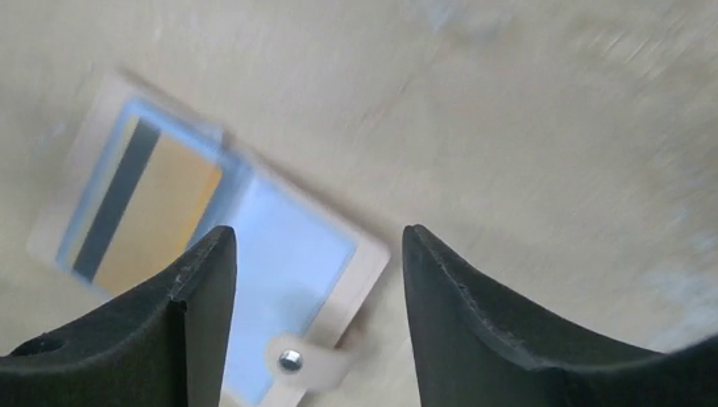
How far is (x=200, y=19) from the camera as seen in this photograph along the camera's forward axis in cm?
25.6

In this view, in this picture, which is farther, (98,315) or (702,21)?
(702,21)

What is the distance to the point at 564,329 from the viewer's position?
0.272 ft

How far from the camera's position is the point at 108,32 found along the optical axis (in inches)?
10.40

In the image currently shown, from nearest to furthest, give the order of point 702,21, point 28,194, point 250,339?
1. point 702,21
2. point 250,339
3. point 28,194

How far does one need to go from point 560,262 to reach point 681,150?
0.064 m

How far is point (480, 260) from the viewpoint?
252 mm

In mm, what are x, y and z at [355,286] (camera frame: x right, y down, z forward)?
(-2, 37, 259)

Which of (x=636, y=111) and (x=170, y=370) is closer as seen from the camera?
(x=170, y=370)

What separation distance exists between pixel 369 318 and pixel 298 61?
4.74 inches

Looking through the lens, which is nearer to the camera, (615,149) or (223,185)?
(615,149)

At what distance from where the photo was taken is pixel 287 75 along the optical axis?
253 mm

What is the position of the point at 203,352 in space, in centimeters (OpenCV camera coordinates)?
(-2.9, 2.8, 10.6)

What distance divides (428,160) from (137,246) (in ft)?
0.461

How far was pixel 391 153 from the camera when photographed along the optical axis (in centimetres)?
25.1

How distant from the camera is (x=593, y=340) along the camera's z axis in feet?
0.256

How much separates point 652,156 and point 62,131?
0.270m

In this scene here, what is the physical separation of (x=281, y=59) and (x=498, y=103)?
0.096 metres

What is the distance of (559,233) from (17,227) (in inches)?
10.52

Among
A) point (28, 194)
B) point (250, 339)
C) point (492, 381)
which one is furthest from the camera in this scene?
point (28, 194)

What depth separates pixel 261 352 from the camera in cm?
26.5

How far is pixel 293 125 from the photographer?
256 mm

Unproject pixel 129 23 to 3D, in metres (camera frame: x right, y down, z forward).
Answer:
(-0.109, -0.086, 0.262)
